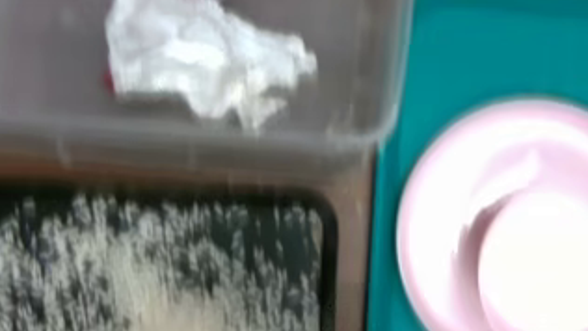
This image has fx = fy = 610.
For someone standing in front of the camera and facing it, is the white tissue to their right or left?
1) left 2) right
2) right
To find the white tissue in a copy of this photo rotated 180 degrees, should you look on the right or left?
1) left 2) right
2) right
